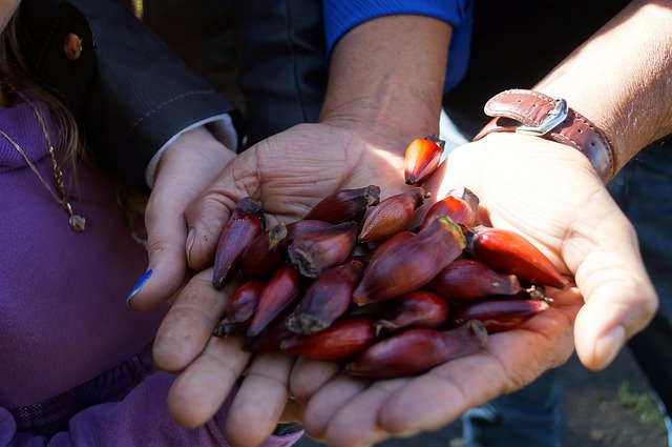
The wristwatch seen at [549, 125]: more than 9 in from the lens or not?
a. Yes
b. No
a
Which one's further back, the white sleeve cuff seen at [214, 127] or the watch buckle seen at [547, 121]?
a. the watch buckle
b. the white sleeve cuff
b
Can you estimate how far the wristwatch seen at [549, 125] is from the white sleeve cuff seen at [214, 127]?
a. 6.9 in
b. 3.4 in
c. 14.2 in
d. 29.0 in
a
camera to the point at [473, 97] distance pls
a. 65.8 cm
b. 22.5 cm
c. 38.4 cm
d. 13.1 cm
a
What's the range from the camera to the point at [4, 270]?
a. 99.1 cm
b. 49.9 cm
b
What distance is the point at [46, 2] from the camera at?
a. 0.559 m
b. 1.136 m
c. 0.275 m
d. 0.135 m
a
